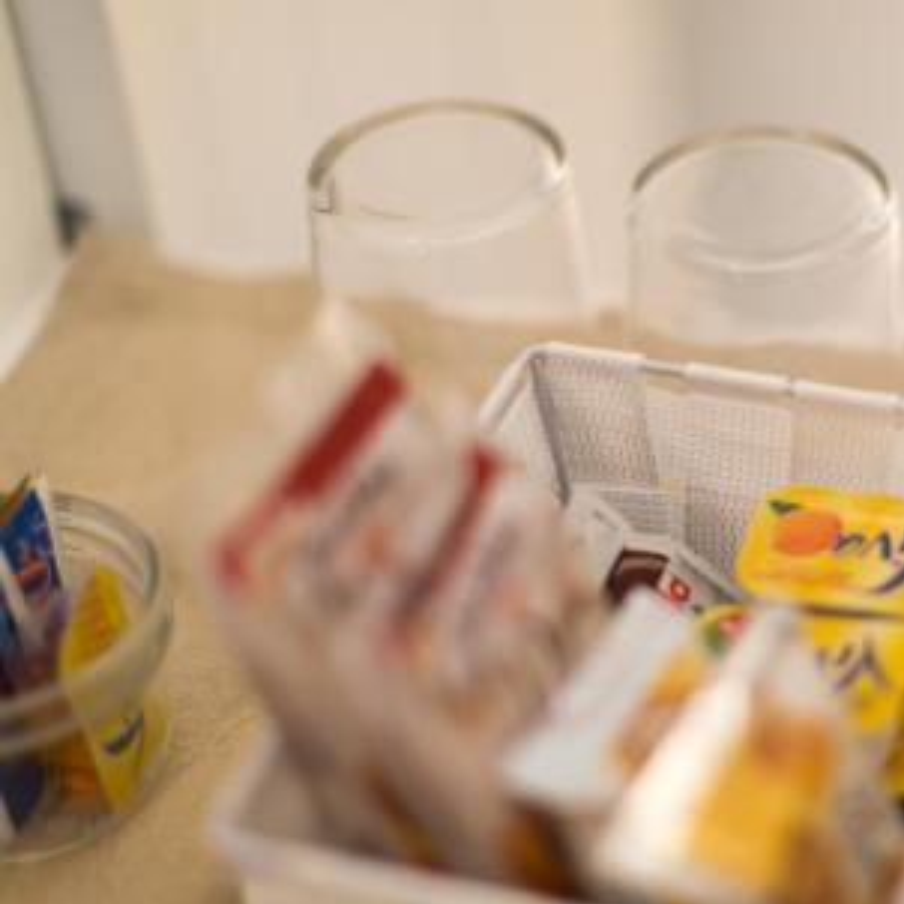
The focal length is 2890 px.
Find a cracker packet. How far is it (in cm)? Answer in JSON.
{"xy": [402, 627], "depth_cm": 52.1}
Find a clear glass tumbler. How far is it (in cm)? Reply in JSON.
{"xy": [447, 234], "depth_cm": 72.5}
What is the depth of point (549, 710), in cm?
54.2
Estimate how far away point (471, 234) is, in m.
0.725
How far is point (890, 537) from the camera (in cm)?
63.0
